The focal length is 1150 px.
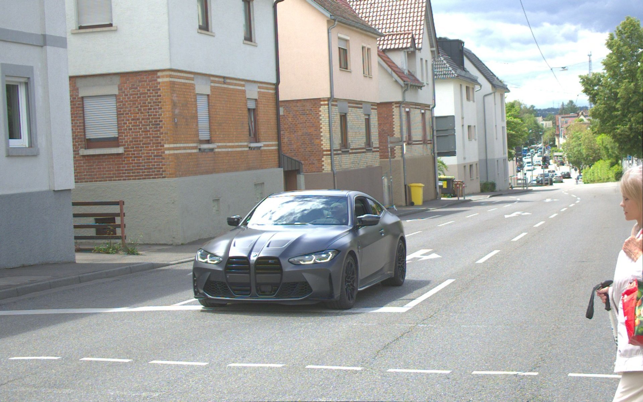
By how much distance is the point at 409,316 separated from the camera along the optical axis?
12913 millimetres

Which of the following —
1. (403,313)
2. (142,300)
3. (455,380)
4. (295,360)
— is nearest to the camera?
(455,380)

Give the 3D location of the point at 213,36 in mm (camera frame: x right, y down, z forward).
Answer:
(-2819, -4262, 30568)

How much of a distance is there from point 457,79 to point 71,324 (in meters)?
65.4

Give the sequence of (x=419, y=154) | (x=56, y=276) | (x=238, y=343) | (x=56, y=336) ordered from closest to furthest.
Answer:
(x=238, y=343) → (x=56, y=336) → (x=56, y=276) → (x=419, y=154)

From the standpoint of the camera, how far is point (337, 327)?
1207 centimetres

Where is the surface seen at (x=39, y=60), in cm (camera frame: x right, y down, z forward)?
(-527, -255, 2162)

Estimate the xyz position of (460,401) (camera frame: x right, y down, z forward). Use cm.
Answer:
(97, 141, 792)

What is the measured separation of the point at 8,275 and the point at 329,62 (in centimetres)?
2490

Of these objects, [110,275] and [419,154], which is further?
[419,154]

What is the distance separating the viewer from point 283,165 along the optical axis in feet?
119

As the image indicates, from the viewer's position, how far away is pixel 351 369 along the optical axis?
9371mm

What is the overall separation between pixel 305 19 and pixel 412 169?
1476cm

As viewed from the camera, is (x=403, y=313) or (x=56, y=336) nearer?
(x=56, y=336)

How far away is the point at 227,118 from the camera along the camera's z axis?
3135 centimetres

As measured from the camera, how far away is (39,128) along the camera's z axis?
21.7 metres

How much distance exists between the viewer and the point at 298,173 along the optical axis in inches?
1533

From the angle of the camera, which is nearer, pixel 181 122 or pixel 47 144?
pixel 47 144

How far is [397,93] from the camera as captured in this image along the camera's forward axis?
5570cm

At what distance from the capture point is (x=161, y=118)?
2848 centimetres

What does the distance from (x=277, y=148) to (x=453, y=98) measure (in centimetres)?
4299

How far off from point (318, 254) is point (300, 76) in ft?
99.6

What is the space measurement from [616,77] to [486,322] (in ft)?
217
